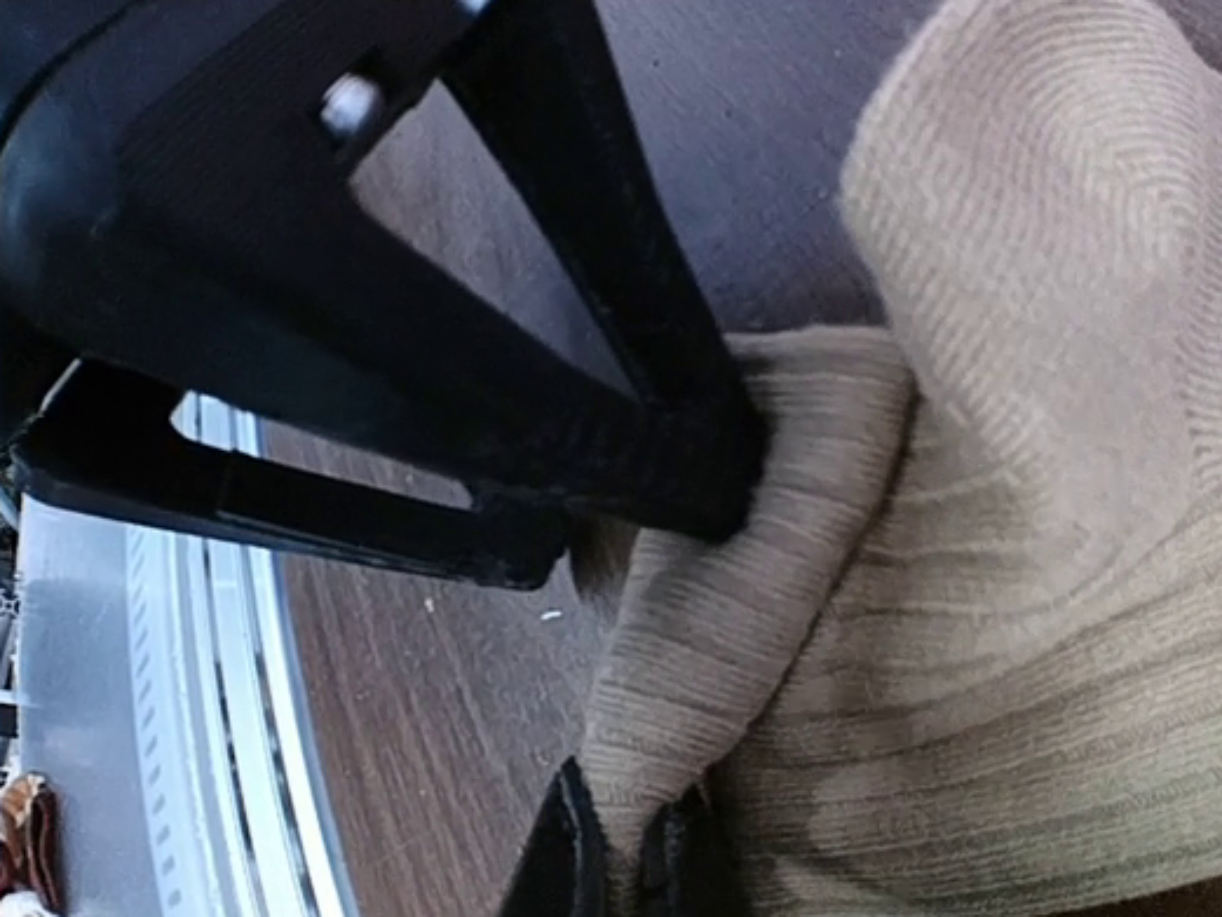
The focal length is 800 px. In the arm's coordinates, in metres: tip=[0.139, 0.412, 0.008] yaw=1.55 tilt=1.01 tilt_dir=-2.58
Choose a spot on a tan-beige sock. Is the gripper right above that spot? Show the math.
Tan-beige sock: at (1012, 662)
Spot straight below the gripper: (649, 796)
Offset right in the image ≈ 0.049 m
Offset up in the image ≈ 0.015 m
Image right, in the arm's axes = (cos(yaw), sin(yaw)) = (cos(1.55), sin(1.55)) = (0.021, 1.000)
Image up, in the arm's axes = (-sin(yaw), cos(yaw)) = (-1.000, 0.021)
Move = offset right × image right + offset up × image up = 0.049 × (0.021, 1.000) + 0.015 × (-1.000, 0.021) = (-0.014, 0.049) m
Target = tip + move = (0.139, 0.412) + (-0.014, 0.049) = (0.125, 0.461) m
Length of the move = √((-0.014)² + 0.049²) = 0.051 m
Lined up (within 0.02 m)? 0.051 ≥ 0.02, so no
